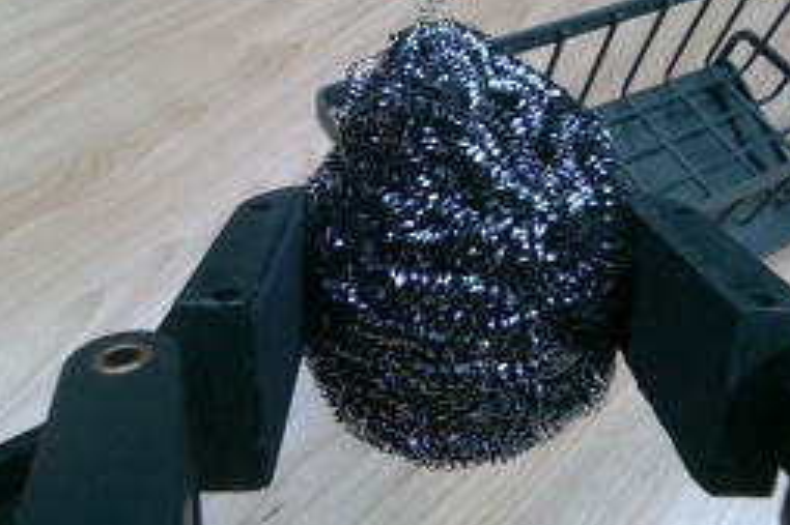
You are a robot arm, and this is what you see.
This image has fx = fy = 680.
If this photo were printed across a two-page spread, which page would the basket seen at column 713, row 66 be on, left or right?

Right.

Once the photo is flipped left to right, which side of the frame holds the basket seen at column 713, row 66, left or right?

Left.

